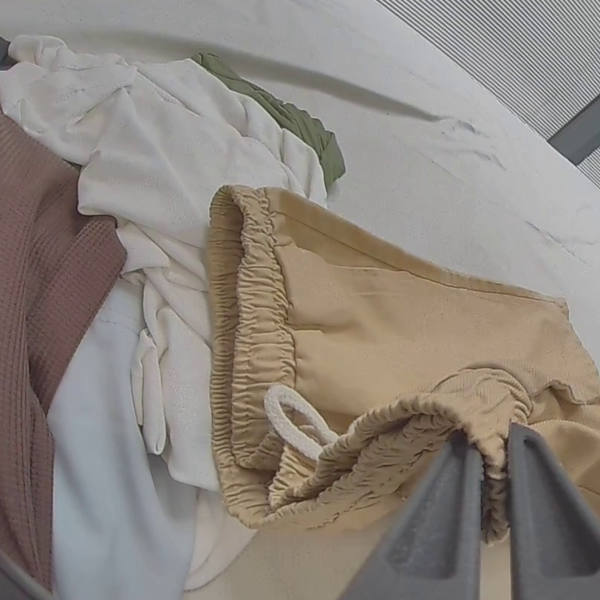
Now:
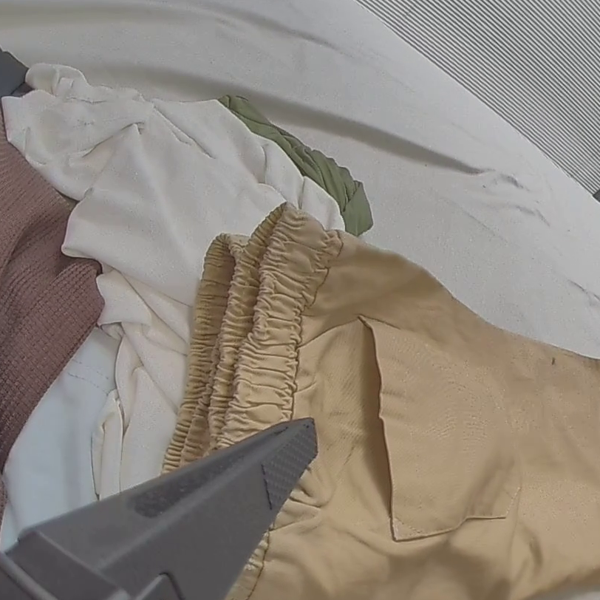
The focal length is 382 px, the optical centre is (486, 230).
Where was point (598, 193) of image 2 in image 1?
[553, 138]
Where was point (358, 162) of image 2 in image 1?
[327, 113]
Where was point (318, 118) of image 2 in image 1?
[285, 72]
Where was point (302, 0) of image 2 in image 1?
out of view
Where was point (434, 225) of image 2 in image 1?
[399, 170]
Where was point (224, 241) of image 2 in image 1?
[226, 192]
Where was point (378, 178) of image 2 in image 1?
[346, 127]
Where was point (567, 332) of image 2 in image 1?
[524, 267]
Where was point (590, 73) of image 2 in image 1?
[545, 20]
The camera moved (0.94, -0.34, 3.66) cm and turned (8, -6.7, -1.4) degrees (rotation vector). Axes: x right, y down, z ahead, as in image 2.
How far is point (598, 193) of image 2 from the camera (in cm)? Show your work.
In image 1: (553, 138)
Lens distortion: small
Without the rotation = (553, 138) rotated by (-8, 6.7, 1.4) degrees = (600, 193)
Disparity in x = 600 − 598 = 2 px, too small to triangulate
Depth by eye ≈ 151.3 cm
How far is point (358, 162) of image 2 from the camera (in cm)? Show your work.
In image 1: (327, 113)
Lens distortion: too large to triangulate
Depth by eye ≈ 40.8 cm
